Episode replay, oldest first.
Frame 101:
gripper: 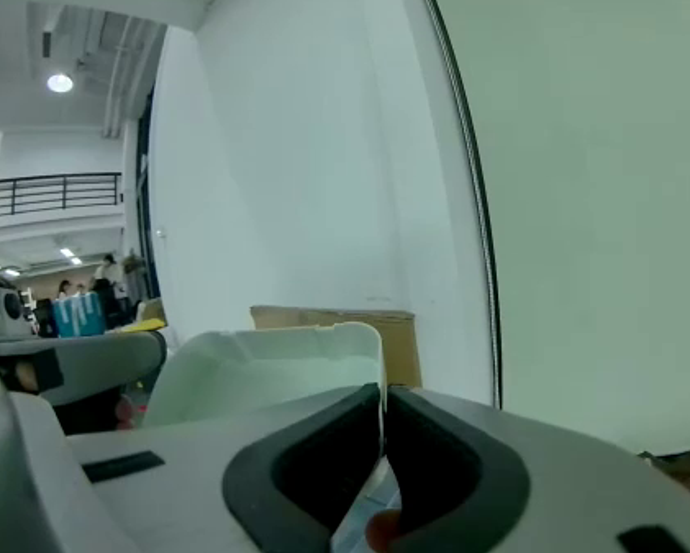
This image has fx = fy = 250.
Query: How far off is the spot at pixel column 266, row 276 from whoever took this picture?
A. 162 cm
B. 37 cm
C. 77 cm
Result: C.
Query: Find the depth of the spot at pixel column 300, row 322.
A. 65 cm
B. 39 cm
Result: A.
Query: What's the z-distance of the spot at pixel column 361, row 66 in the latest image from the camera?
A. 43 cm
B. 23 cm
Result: A.
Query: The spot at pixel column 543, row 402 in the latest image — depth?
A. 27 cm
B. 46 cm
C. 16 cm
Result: B.
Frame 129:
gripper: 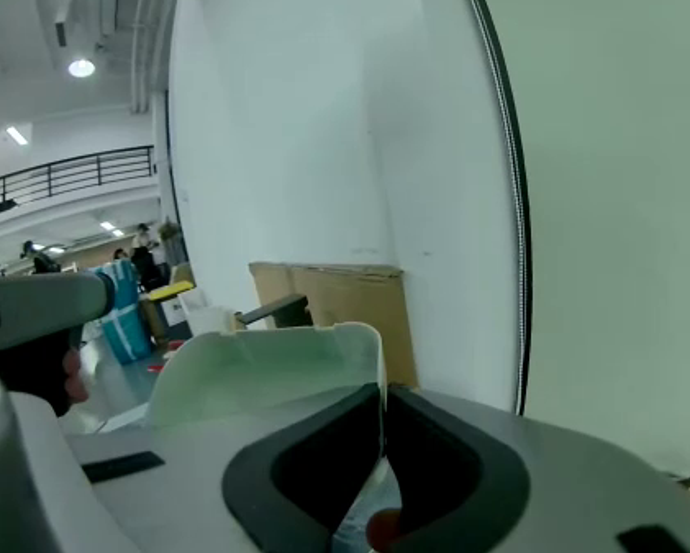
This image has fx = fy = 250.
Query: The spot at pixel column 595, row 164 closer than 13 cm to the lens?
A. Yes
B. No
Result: B.
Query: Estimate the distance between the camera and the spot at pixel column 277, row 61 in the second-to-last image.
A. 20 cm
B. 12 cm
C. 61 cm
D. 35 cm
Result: C.
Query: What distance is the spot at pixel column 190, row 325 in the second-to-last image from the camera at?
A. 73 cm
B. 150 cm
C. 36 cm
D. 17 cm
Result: B.
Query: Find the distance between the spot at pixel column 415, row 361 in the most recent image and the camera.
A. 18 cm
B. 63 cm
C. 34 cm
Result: C.
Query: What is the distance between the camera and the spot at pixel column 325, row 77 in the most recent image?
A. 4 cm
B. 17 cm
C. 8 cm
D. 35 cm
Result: D.
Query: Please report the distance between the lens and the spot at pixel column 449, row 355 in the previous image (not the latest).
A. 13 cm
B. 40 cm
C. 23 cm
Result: B.
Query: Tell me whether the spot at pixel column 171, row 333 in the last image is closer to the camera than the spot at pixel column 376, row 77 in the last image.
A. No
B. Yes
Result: A.
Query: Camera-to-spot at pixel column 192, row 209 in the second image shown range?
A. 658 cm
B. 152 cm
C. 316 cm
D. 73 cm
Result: B.
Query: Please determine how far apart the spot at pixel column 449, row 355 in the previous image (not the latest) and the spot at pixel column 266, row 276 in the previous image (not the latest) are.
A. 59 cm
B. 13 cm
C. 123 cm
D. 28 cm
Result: A.
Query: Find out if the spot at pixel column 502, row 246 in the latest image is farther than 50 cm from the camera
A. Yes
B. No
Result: B.
